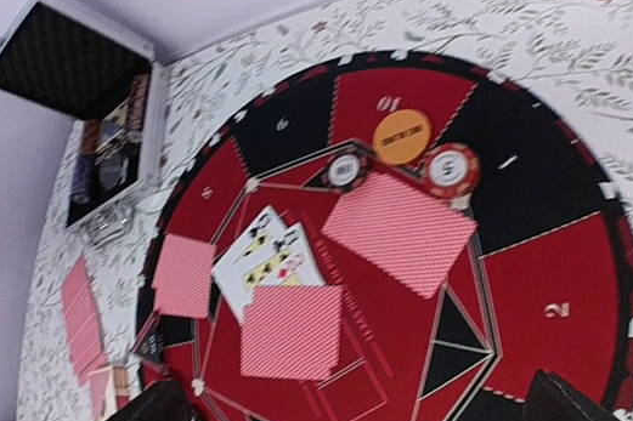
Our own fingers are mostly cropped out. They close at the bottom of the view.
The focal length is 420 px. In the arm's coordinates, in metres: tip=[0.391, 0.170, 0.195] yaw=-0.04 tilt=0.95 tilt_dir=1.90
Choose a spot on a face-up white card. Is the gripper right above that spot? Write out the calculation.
Face-up white card: at (265, 229)
Going straight down, the gripper lands at: (481, 375)
Error right in the image ≈ -0.177 m
Error up in the image ≈ 0.132 m
Image right, in the arm's axes = (cos(yaw), sin(yaw)) = (cos(-0.04), sin(-0.04)) = (0.999, -0.040)
Image up, in the arm's axes = (-sin(yaw), cos(yaw)) = (0.040, 0.999)
Move = error right × image right + error up × image up = -0.177 × (0.999, -0.040) + 0.132 × (0.040, 0.999) = (-0.172, 0.139) m
Goal = tip + move = (0.391, 0.170) + (-0.172, 0.139) = (0.219, 0.309) m
Distance to move = √((-0.172)² + 0.139²) = 0.221 m
Lined up (within 0.02 m)? 0.221 ≥ 0.02, so no
